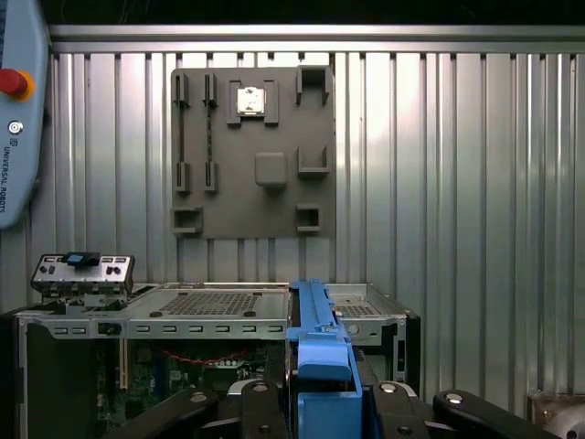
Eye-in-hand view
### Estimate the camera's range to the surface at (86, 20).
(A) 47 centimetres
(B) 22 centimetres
A

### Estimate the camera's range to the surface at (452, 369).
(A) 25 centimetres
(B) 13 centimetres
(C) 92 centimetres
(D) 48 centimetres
D

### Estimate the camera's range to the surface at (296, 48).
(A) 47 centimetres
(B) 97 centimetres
A

